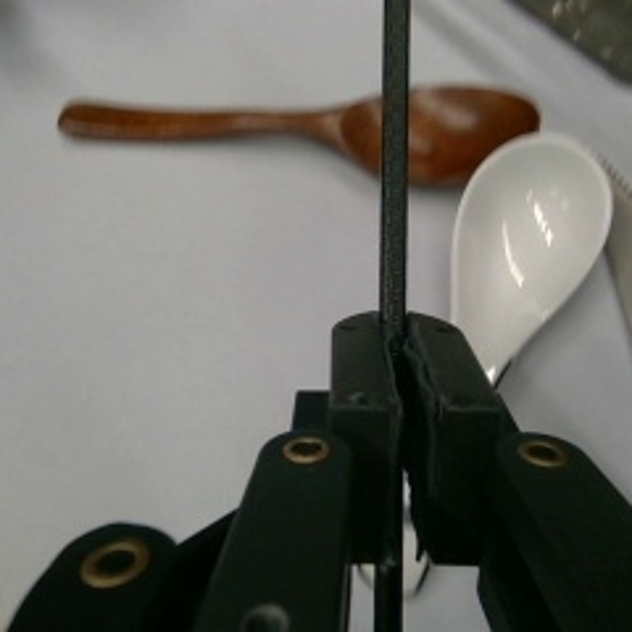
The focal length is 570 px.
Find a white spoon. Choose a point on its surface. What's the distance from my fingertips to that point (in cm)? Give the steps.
Where the fingertips would meet: at (378, 350), depth ≈ 11.2 cm
White spoon: at (538, 204), depth ≈ 16.4 cm
Ahead = object depth − fingertip depth = 16.4 − 11.2 = 5.2 cm
Right of the fingertips ≈ 5.0 cm
Down from the fingertips ≈ -3.9 cm
Total distance = √(ahead² + right² + down²) = √(5.2² + 5.0² + (-3.9)²) = 8.2 cm
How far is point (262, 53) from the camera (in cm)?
23.5
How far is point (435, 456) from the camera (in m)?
0.07
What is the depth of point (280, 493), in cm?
6.1
